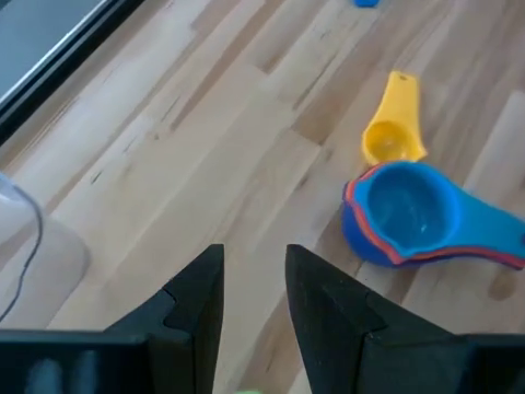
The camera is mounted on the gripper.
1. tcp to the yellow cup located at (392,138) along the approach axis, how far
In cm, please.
24.7 cm
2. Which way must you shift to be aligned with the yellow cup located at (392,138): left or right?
right
